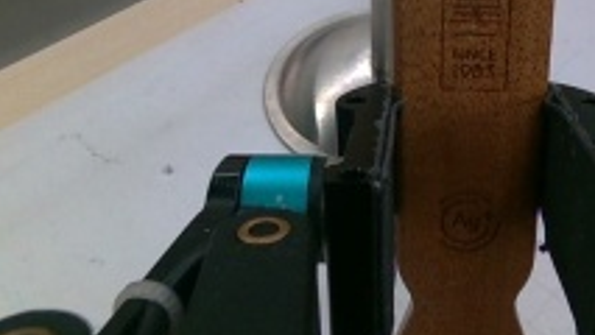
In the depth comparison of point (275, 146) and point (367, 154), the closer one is point (367, 154).
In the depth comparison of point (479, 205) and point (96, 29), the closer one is point (479, 205).
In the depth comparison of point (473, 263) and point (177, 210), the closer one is point (473, 263).
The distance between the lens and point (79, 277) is 32 cm.
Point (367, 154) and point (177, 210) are 27 cm apart.
